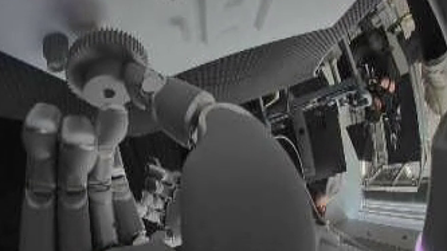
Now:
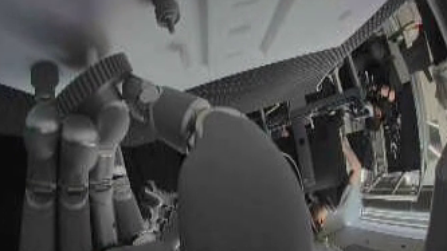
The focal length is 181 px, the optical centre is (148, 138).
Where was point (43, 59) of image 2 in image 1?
[55, 30]
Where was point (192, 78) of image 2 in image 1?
[192, 55]
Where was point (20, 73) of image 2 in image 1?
[33, 44]
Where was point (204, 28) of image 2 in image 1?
[202, 2]
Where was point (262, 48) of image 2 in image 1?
[256, 25]
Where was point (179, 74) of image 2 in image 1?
[179, 51]
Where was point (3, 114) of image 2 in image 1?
[10, 94]
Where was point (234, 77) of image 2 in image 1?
[231, 57]
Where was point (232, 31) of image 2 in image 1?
[227, 5]
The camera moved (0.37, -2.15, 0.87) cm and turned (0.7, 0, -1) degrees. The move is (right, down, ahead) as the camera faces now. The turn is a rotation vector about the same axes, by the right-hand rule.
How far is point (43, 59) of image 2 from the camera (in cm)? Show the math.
In image 1: (55, 30)
Lens distortion: too large to triangulate
Depth by eye ≈ 11.4 cm
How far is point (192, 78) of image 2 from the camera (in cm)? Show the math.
In image 1: (192, 55)
Lens distortion: too large to triangulate
Depth by eye ≈ 21.2 cm
